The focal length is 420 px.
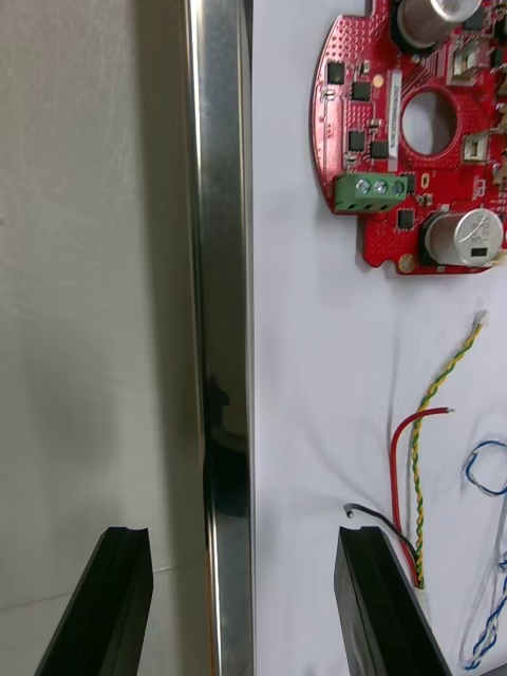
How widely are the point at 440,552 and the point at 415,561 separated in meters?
0.015

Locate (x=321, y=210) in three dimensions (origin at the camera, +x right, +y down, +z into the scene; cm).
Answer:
(2.4, -3.9, 12.9)

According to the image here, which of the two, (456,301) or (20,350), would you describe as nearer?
(20,350)

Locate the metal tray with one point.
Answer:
(216,263)

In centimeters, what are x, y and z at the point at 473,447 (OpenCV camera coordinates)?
(9.5, 4.5, 17.1)

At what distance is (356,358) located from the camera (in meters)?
0.143

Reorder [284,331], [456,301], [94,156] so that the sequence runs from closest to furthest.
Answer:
[94,156]
[284,331]
[456,301]

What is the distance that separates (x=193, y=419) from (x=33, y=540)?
0.187ft

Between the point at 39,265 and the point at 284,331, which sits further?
the point at 284,331

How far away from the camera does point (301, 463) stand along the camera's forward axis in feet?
0.473

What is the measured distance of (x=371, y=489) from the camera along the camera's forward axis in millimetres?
158

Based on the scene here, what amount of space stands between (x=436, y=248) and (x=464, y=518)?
12.2 centimetres

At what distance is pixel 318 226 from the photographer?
129mm

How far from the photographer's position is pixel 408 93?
0.125 m

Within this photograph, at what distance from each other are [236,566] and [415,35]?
0.161 m

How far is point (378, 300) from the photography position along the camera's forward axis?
0.463 feet

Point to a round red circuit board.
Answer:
(423, 137)

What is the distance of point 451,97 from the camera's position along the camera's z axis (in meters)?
0.127

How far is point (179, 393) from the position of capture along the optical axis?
125 millimetres
